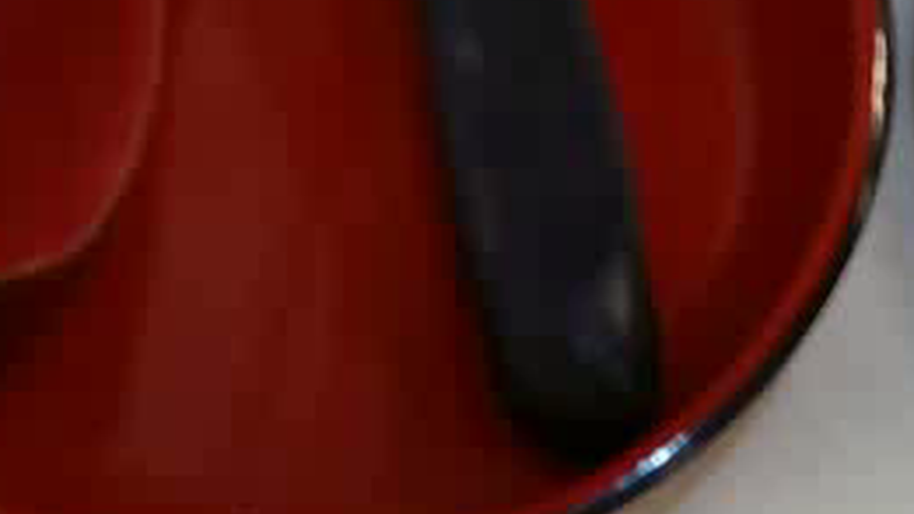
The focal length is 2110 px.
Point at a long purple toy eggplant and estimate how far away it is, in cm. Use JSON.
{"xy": [530, 117], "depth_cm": 43.0}
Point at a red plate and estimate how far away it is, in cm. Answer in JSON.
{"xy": [239, 414], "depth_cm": 44.6}
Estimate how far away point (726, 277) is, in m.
0.451
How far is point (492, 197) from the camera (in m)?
0.424
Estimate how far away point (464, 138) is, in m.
0.432
